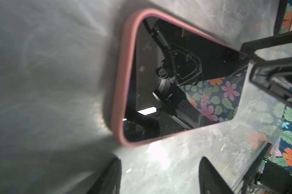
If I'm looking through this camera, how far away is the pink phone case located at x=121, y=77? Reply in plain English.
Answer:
From the lens, the pink phone case located at x=121, y=77 is about 3.1 in away.
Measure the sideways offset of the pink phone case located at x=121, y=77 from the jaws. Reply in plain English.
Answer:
Taken left-right from the claw, the pink phone case located at x=121, y=77 is located 0.8 in to the left.
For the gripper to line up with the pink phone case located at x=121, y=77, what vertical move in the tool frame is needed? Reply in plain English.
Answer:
In the gripper's frame, the pink phone case located at x=121, y=77 sits relative to its pointing line, up or down, at 2.1 in up.
